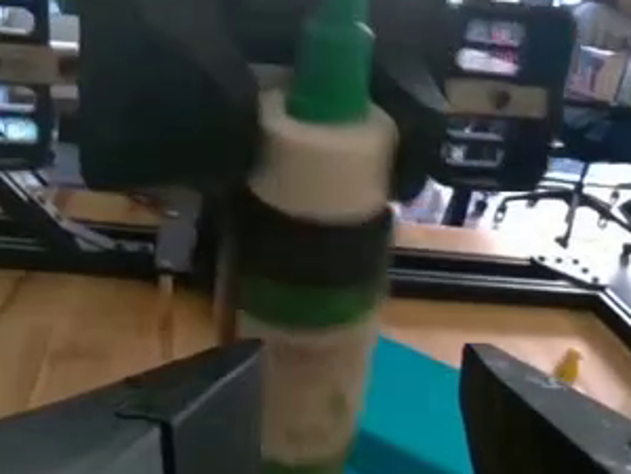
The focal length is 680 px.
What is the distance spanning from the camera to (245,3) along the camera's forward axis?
19.1 cm

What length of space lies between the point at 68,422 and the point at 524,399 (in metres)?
0.052

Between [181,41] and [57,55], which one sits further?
[57,55]

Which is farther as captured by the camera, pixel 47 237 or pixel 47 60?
pixel 47 237

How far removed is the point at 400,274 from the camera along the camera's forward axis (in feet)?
2.109

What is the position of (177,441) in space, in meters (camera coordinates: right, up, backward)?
(-0.014, -0.020, -0.068)

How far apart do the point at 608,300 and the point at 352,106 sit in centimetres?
61.4

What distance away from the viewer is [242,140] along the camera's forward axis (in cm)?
13.0

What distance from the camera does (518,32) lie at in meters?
0.208

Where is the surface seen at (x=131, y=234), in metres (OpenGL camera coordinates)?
(-0.166, 0.002, -0.618)

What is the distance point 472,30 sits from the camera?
0.208 meters

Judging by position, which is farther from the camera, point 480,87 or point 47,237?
point 47,237

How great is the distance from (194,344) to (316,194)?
0.403m

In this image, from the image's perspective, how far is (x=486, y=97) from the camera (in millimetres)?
208

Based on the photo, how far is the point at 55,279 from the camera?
55.9cm

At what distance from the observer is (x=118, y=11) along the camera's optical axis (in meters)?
0.151

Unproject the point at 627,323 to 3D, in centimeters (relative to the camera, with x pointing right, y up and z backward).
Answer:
(28.8, -8.0, -63.2)

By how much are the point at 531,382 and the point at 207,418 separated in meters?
0.042

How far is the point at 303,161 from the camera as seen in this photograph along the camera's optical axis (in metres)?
0.127

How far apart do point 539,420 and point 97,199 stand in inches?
25.52

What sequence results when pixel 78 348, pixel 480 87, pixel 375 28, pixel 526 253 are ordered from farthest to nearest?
pixel 526 253
pixel 78 348
pixel 480 87
pixel 375 28

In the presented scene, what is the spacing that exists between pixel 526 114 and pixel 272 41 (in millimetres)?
81

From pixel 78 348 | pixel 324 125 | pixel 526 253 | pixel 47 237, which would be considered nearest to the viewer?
pixel 324 125
